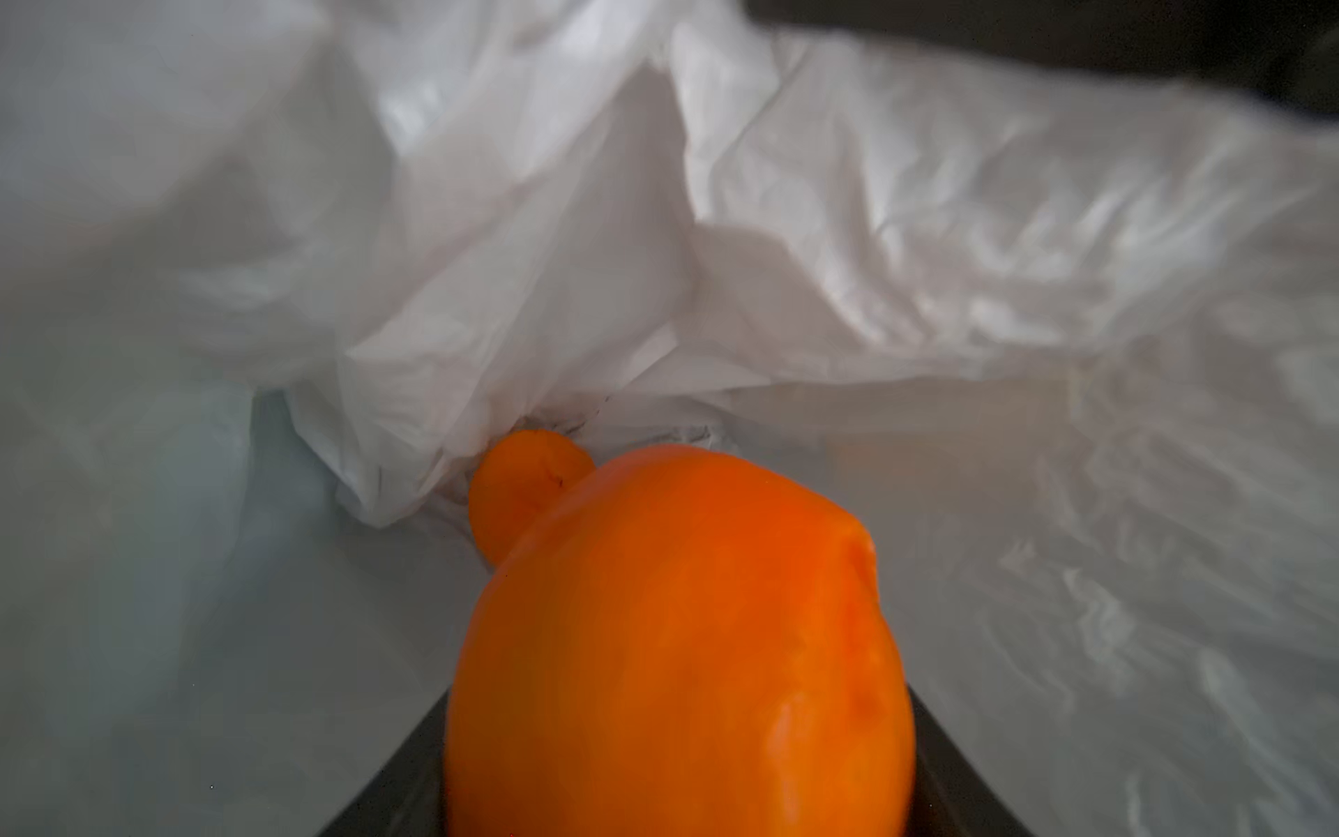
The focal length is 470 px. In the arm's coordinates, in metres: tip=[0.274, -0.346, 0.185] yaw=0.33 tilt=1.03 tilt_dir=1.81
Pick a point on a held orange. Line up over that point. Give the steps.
Held orange: at (672, 636)
Spot straight below the gripper: (673, 674)
Gap right in the picture ≈ -0.008 m
Gap up in the picture ≈ 0.001 m
Picture right, in the arm's axes = (cos(yaw), sin(yaw)) = (cos(0.33), sin(0.33)) = (0.946, 0.324)
Picture up, in the arm's axes = (-sin(yaw), cos(yaw)) = (-0.324, 0.946)
Move = gap right × picture right + gap up × picture up = -0.008 × (0.946, 0.324) + 0.001 × (-0.324, 0.946) = (-0.008, -0.002) m
New position = tip + move = (0.274, -0.346) + (-0.008, -0.002) = (0.266, -0.348) m
Distance to move = √((-0.008)² + (-0.002)²) = 0.008 m
Lined up before moving (within 0.02 m)? 0.008 < 0.02, so yes
